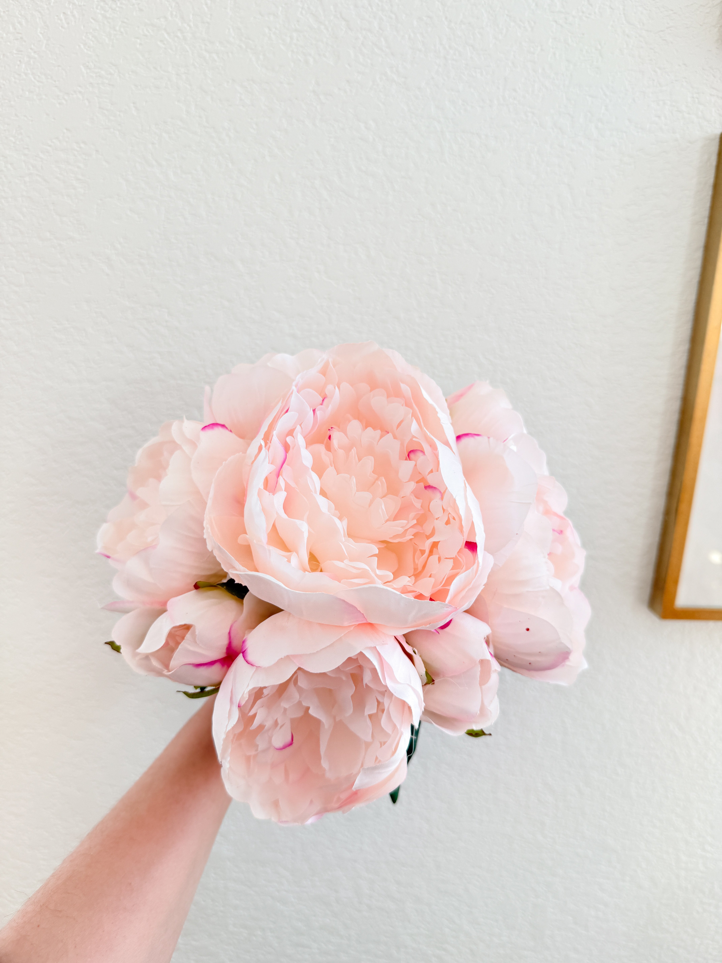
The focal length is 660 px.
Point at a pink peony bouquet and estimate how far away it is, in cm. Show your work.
Location: (341, 570)
Edge pixels: (114, 632), (560, 512)
Apparent size = √((560 - 114)² + (632 - 512)²) = 462 px
Physical size ≈ 24.0 cm
Depth = focal length · physical size / apparent size = 660 · 24.0 / 462 = 34.3 cm
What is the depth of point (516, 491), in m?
0.340
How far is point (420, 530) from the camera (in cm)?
34.0
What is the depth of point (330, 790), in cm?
35.3
